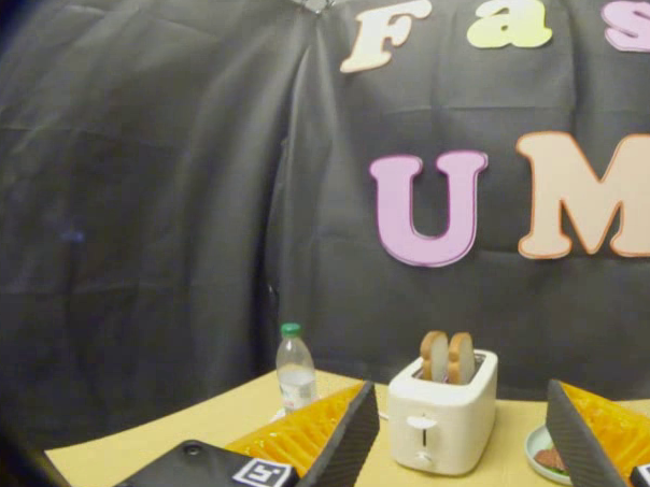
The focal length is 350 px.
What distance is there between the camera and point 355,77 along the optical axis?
0.924 m

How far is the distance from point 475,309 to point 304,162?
637 millimetres

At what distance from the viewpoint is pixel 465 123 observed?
72.5 cm

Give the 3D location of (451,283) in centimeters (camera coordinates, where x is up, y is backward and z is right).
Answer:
(-10.2, -73.4, 27.5)

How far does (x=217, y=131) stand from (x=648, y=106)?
1.106m

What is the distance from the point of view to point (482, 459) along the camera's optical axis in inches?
15.99

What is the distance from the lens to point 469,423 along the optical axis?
36.8 centimetres

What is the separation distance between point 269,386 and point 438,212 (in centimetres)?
59.8

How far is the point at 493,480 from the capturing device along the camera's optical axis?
1.152 ft

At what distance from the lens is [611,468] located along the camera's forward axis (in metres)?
0.050

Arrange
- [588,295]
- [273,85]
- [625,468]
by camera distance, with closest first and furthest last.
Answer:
[625,468] < [588,295] < [273,85]

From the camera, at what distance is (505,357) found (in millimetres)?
658

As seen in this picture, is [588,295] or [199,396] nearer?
[588,295]

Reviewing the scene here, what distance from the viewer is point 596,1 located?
517 millimetres

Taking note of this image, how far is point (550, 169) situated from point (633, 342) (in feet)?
1.553

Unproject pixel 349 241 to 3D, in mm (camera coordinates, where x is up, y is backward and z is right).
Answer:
(6, -887, 60)

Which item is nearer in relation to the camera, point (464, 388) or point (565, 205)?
point (464, 388)
